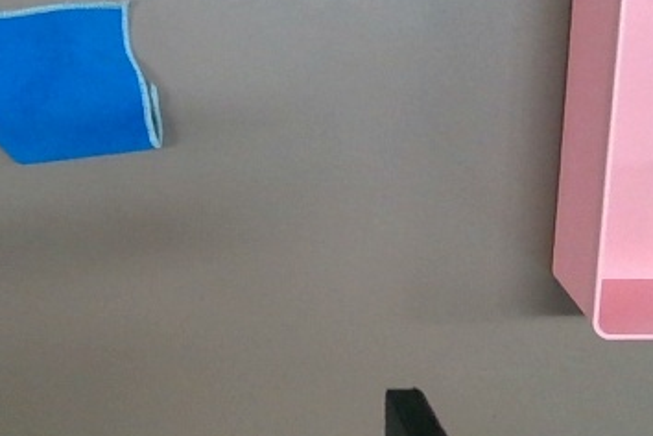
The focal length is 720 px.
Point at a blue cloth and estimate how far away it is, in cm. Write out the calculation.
Location: (47, 84)
Edges: (40, 8), (58, 161)
Size in the image = √((58 - 40)² + (161 - 8)²) = 154 px
Actual size ≈ 13.3 cm
Distance = focal length × actual size / size in the image = 720 × 13.3 / 154 = 62.2 cm
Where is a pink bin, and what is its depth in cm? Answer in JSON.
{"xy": [578, 139], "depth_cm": 58.5}
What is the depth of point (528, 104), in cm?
61.9
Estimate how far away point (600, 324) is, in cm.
56.5
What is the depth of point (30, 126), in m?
0.626
